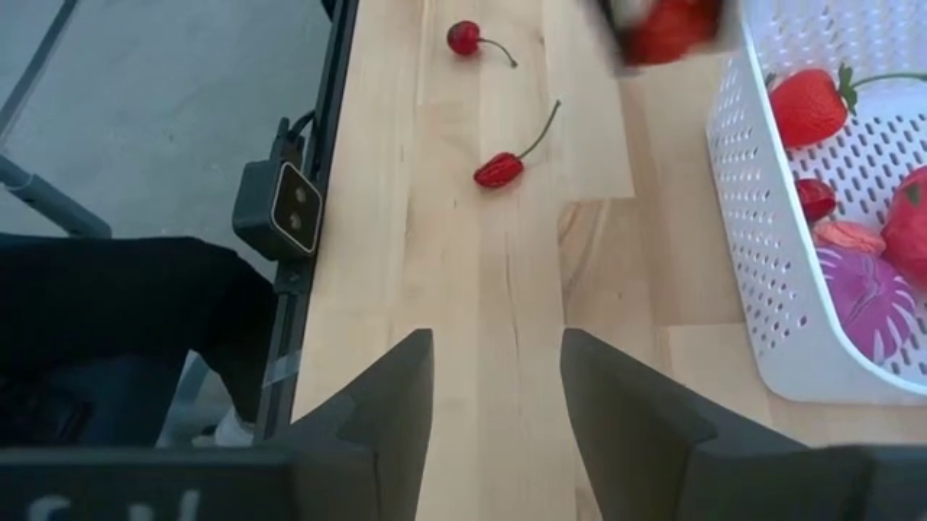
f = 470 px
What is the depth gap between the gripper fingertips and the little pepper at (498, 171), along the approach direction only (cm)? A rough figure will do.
19cm
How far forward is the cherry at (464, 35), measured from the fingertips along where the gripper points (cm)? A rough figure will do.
28cm
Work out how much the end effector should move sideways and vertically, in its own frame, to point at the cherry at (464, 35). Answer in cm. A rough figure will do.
left by 1cm / up by 9cm
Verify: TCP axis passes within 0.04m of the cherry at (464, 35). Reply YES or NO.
NO
